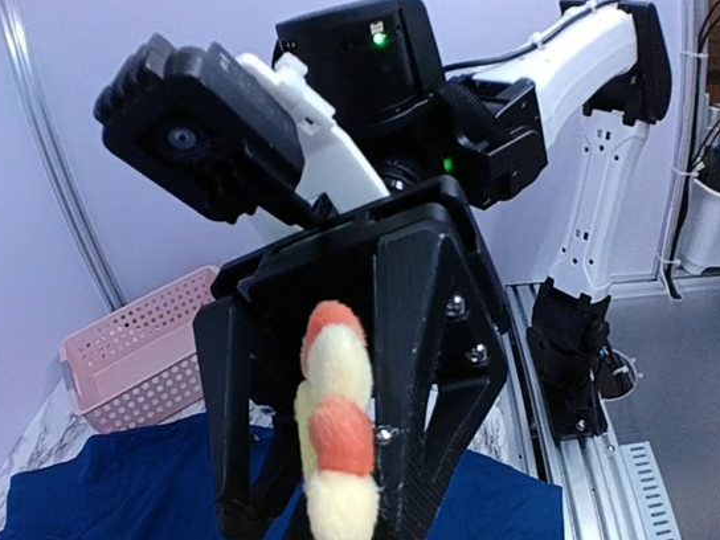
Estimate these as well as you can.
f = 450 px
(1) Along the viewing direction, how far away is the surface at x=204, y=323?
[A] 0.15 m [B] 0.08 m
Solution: A
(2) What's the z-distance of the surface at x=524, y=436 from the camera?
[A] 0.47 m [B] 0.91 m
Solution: A
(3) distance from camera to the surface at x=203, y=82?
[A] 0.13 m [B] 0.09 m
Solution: B
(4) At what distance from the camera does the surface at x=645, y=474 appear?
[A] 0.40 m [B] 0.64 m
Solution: A
